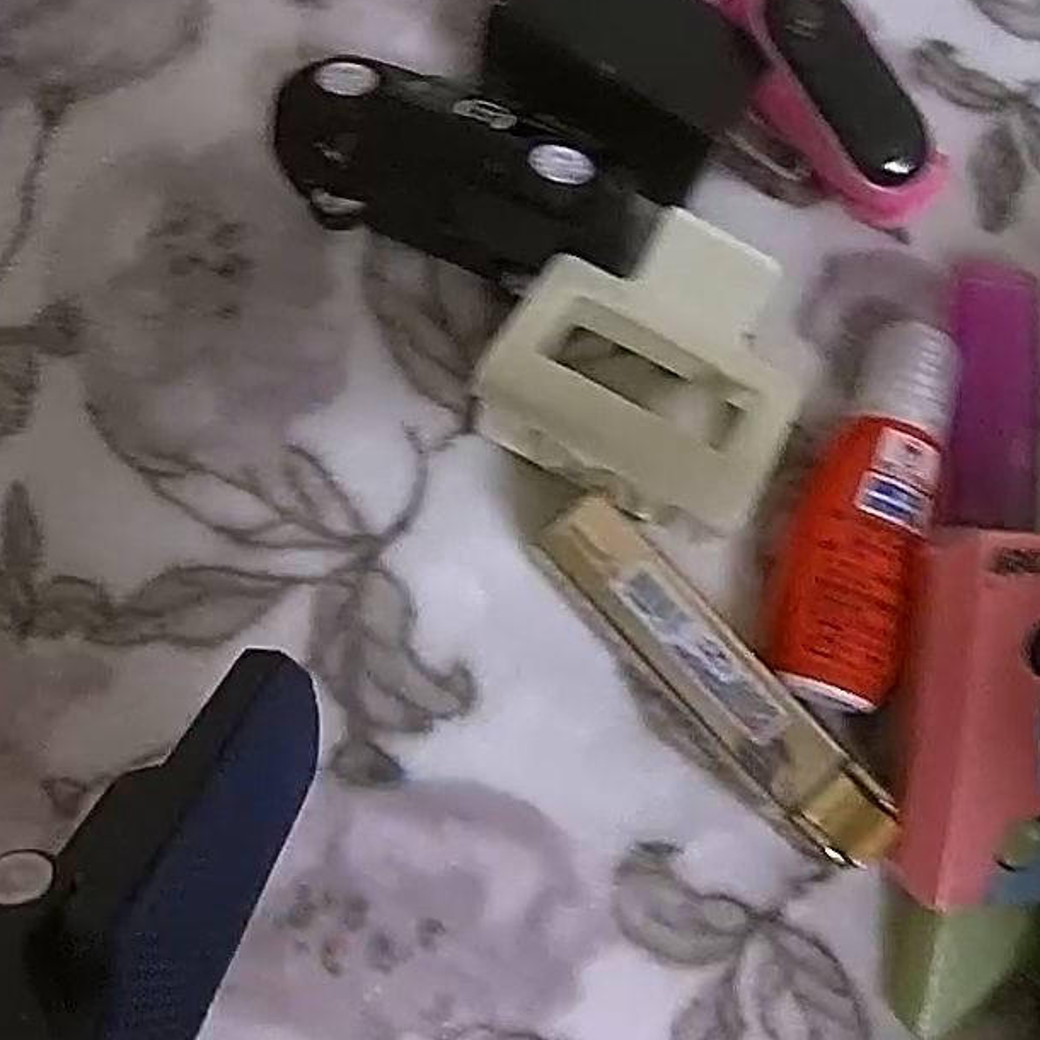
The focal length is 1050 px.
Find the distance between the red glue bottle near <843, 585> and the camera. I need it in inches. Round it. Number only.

7

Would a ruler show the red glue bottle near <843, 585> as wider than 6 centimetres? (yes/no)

No.

